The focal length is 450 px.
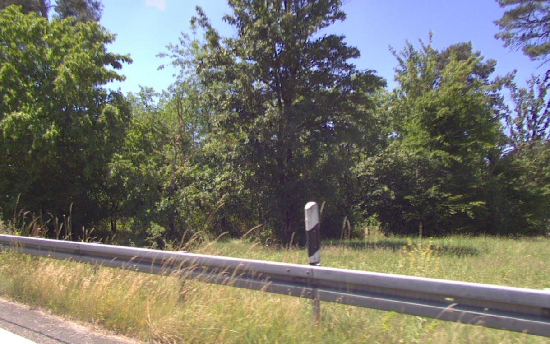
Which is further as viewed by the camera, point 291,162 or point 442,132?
point 442,132

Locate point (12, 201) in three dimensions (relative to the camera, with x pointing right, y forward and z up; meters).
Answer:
(-8.09, 13.33, -0.86)

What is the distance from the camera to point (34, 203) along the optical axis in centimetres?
1306

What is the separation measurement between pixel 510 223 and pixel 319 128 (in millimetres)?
12401

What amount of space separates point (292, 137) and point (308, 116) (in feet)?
3.89

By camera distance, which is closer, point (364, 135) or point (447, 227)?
point (364, 135)

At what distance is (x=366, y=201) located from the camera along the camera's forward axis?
23086mm

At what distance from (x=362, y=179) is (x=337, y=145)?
877cm

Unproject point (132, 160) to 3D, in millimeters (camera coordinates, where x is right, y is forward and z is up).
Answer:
(-5335, 16536, 418)

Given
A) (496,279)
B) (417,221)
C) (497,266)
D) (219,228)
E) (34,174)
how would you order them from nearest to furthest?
(496,279) → (497,266) → (34,174) → (219,228) → (417,221)

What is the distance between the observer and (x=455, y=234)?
66.2 ft

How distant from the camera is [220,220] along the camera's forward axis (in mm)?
18260

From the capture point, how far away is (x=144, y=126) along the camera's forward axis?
50.8 feet

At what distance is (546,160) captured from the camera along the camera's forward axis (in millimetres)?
27049

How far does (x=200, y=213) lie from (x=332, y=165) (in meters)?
5.08

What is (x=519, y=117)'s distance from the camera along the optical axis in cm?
2859

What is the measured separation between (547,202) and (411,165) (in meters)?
7.36

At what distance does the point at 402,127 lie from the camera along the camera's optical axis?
26.4 meters

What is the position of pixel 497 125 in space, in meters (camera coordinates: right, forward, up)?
(9.95, 21.11, 1.98)

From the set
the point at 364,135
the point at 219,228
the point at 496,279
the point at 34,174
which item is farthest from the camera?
the point at 219,228

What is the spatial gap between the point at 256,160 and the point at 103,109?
5002 mm

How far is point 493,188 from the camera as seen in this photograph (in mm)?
20517

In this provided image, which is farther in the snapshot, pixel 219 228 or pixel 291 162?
pixel 219 228
